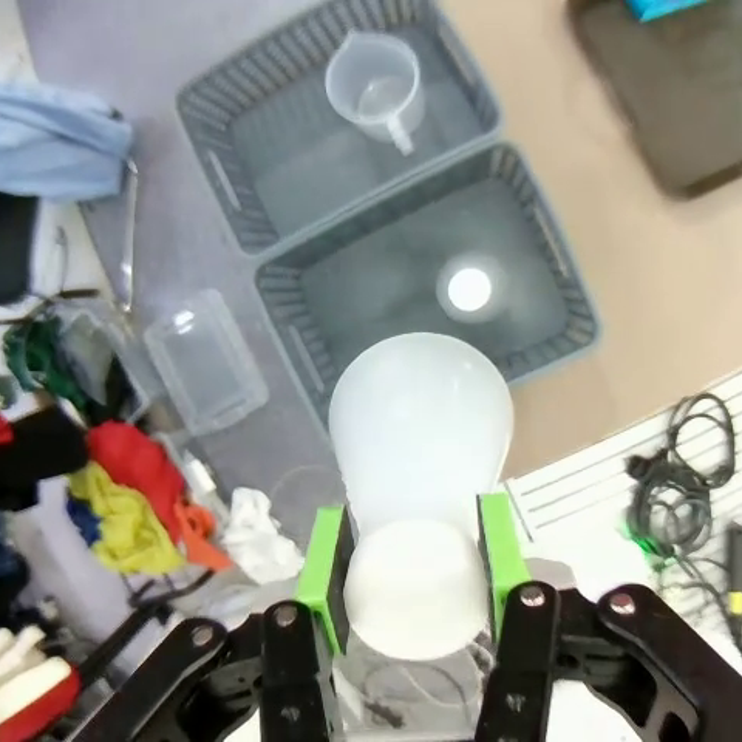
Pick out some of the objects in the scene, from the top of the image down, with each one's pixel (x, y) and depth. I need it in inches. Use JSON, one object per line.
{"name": "clear measuring cup", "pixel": [373, 81], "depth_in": 23.3}
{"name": "gray plastic basket", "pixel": [280, 163], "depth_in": 26.1}
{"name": "gray plastic basket", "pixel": [368, 279], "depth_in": 26.3}
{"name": "clear plastic container", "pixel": [99, 330], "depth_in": 63.1}
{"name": "clear plastic container", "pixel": [212, 377], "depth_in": 67.1}
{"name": "red cloth", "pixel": [130, 458], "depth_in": 62.3}
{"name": "black cable", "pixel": [670, 510], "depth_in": 29.8}
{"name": "yellow cloth", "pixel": [133, 540], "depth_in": 61.1}

